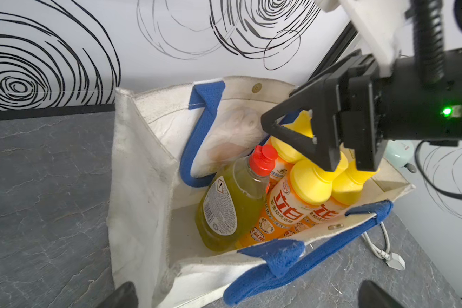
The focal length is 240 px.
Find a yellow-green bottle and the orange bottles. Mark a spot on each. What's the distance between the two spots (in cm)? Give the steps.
Yellow-green bottle: at (222, 205), depth ≈ 32.3 cm
Orange bottles: at (288, 208), depth ≈ 28.8 cm
Difference in the image plane ≈ 8.4 cm
Depth difference = 32.3 - 28.8 = 3.5 cm
Distance = sqrt(difference in the image plane^2 + depth difference^2) = sqrt(8.4^2 + 3.5^2) = 9.1 cm
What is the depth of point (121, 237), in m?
0.311
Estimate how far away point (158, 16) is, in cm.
41.5
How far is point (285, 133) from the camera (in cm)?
21.5
